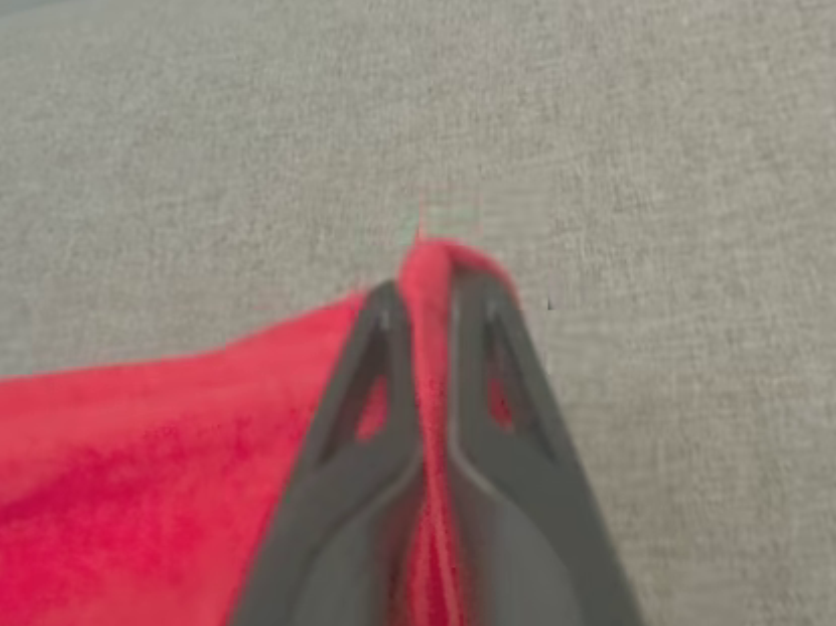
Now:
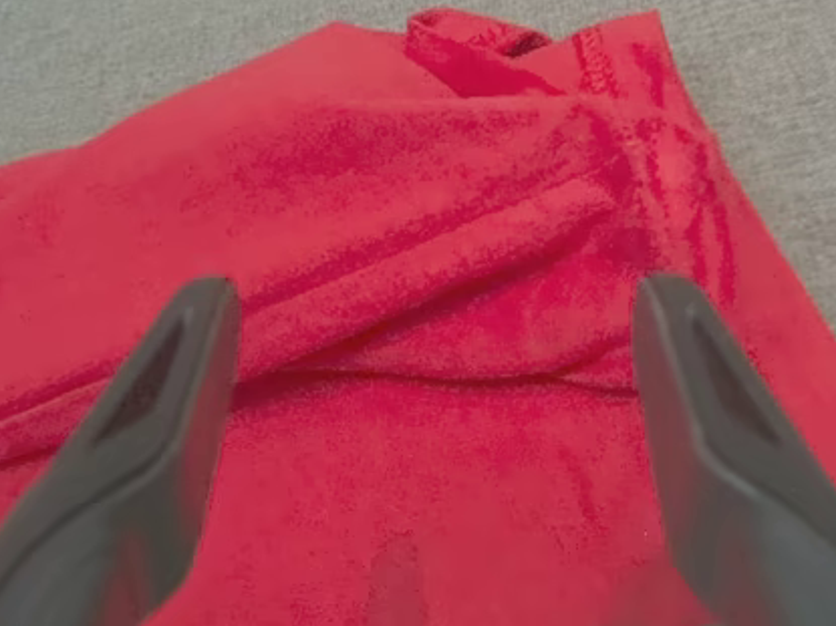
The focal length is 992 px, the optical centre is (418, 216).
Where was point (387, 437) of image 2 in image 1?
out of view
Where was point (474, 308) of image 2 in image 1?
out of view
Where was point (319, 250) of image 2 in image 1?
out of view
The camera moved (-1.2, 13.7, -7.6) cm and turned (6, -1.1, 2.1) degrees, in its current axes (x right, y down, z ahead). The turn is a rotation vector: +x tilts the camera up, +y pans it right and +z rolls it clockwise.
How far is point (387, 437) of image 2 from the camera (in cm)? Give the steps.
Match in image 1: out of view, so can't triangulate
Estimated depth ~ 17.1 cm
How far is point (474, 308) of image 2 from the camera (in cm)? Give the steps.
Match in image 1: out of view, so can't triangulate
Estimated depth ~ 16.9 cm
